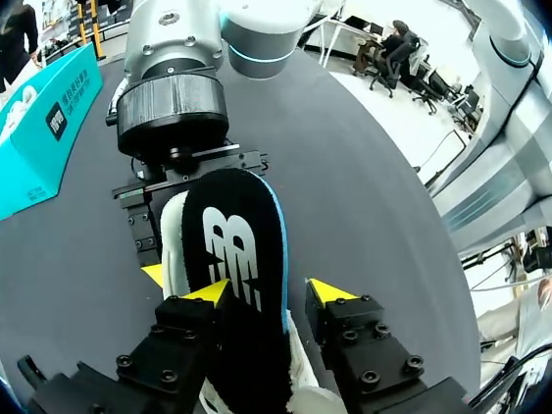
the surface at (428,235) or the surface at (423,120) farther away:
The surface at (423,120).
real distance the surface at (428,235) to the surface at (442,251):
0.05m.
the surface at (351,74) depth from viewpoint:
2.55m.
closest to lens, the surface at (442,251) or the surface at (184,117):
The surface at (184,117).
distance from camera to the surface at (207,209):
0.11m.
